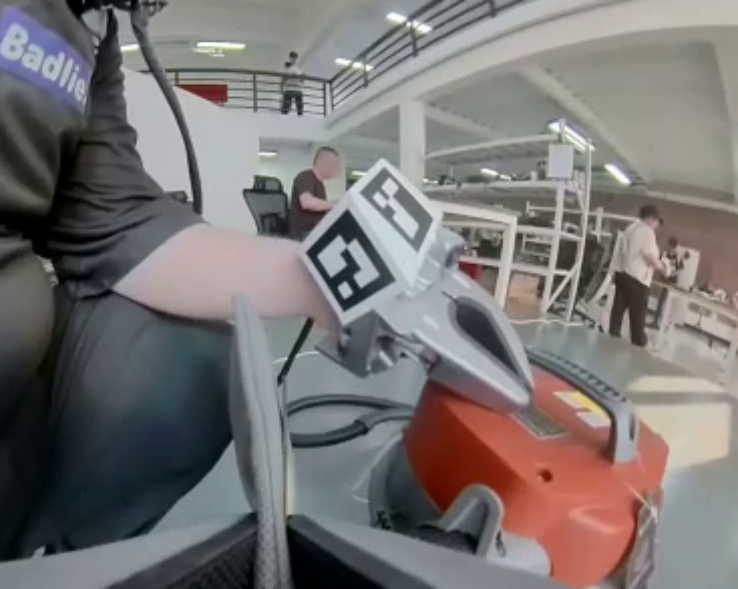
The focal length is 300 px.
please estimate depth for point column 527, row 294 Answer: ~334.6 centimetres
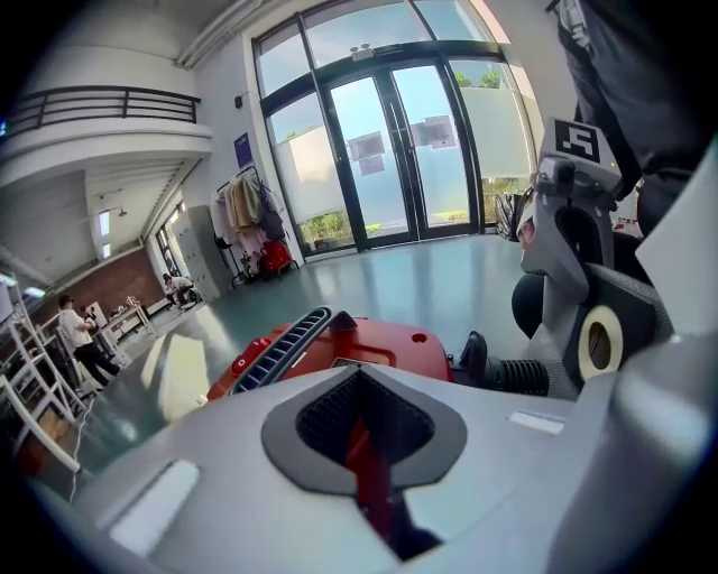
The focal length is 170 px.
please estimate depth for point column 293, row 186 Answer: ~222.2 centimetres
